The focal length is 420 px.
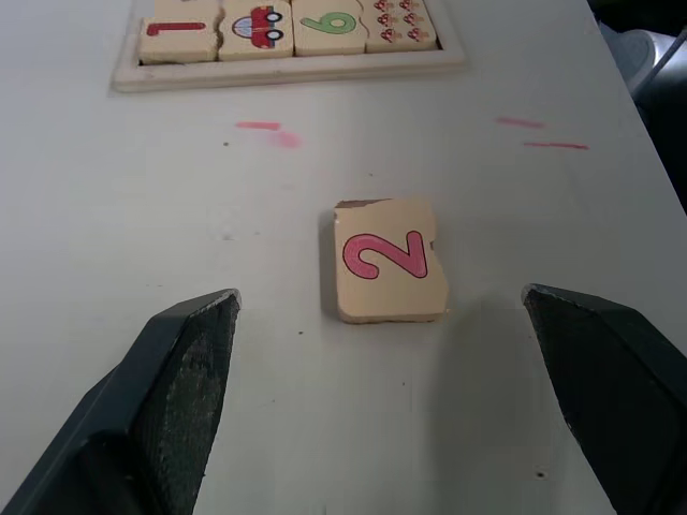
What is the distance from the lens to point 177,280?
0.11 metres

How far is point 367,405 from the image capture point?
0.09 meters

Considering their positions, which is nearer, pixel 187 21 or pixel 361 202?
pixel 361 202

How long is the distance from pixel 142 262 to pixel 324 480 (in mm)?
70

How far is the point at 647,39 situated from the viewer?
338 mm

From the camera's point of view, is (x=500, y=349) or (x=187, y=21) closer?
(x=500, y=349)

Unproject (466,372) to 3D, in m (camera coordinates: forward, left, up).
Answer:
(0.097, -0.028, -0.027)

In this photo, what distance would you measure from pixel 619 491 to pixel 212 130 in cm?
13.7

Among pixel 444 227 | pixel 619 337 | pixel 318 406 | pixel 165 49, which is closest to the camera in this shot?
pixel 619 337

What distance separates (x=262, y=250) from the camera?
11.3 cm

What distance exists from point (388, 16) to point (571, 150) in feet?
0.29

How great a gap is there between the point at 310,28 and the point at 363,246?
10.0 cm

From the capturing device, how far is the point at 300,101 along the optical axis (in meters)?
0.15

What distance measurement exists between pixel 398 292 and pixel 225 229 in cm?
5.0

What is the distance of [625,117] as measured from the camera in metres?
0.15

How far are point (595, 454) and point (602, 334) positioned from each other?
0.071 ft

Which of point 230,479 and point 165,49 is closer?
point 230,479

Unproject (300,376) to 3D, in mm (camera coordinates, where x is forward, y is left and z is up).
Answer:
(96, 10, -27)

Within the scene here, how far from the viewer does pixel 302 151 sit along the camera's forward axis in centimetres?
13.3

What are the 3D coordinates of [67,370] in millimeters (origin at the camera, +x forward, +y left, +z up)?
(94, 62, -26)

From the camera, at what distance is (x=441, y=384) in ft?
0.31

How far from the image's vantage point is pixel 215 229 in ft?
0.38

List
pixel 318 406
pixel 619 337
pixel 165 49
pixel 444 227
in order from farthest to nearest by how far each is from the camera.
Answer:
1. pixel 165 49
2. pixel 444 227
3. pixel 318 406
4. pixel 619 337
